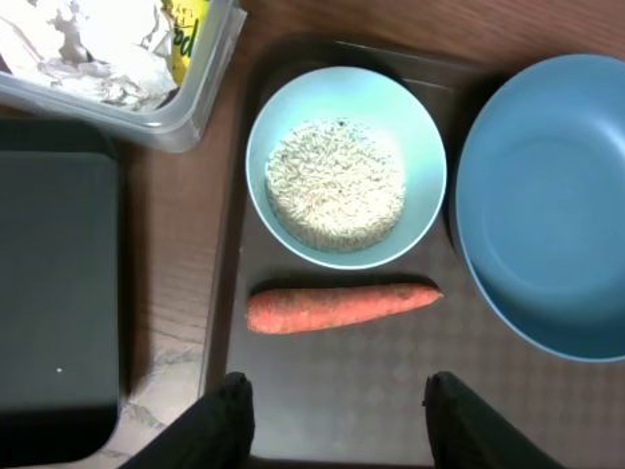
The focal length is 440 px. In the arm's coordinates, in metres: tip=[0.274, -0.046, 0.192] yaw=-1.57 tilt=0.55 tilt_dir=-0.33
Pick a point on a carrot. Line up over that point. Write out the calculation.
Carrot: at (286, 311)
Where the gripper would land: (278, 313)
Gap right in the picture ≈ 0.005 m
Gap up in the picture ≈ 0.001 m
Picture right, in the arm's axes = (cos(yaw), sin(yaw)) = (cos(-1.57), sin(-1.57)) = (0.001, -1.000)
Picture up, in the arm's axes = (-sin(yaw), cos(yaw)) = (1.000, 0.001)
Move = gap right × picture right + gap up × picture up = 0.005 × (0.001, -1.000) + 0.001 × (1.000, 0.001) = (0.001, -0.005) m
Goal = tip + move = (0.274, -0.046) + (0.001, -0.005) = (0.275, -0.051) m
Distance to move = √(0.001² + (-0.005)²) = 0.005 m
Already lined up (within 0.02 m)? 0.005 < 0.02, so yes
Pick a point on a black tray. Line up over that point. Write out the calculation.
Black tray: at (337, 378)
Where the gripper would land: (278, 313)
Gap right in the picture ≈ 0.043 m
Gap up in the picture ≈ -0.047 m
Picture right, in the arm's axes = (cos(yaw), sin(yaw)) = (cos(-1.57), sin(-1.57)) = (0.001, -1.000)
Picture up, in the arm's axes = (-sin(yaw), cos(yaw)) = (1.000, 0.001)
Move = gap right × picture right + gap up × picture up = 0.043 × (0.001, -1.000) + (-0.047) × (1.000, 0.001) = (-0.047, -0.043) m
Goal = tip + move = (0.274, -0.046) + (-0.047, -0.043) = (0.227, -0.089) m
Distance to move = √((-0.047)² + (-0.043)²) = 0.064 m
Already lined up (within 0.02 m)? 0.064 ≥ 0.02, so no
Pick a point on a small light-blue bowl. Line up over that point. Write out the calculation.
Small light-blue bowl: at (339, 92)
Where the gripper would land: (278, 313)
Gap right in the picture ≈ 0.036 m
Gap up in the picture ≈ 0.139 m
Picture right, in the arm's axes = (cos(yaw), sin(yaw)) = (cos(-1.57), sin(-1.57)) = (0.001, -1.000)
Picture up, in the arm's axes = (-sin(yaw), cos(yaw)) = (1.000, 0.001)
Move = gap right × picture right + gap up × picture up = 0.036 × (0.001, -1.000) + 0.139 × (1.000, 0.001) = (0.139, -0.036) m
Goal = tip + move = (0.274, -0.046) + (0.139, -0.036) = (0.413, -0.082) m
Distance to move = √(0.139² + (-0.036)²) = 0.144 m
Already lined up (within 0.02 m)? 0.144 ≥ 0.02, so no
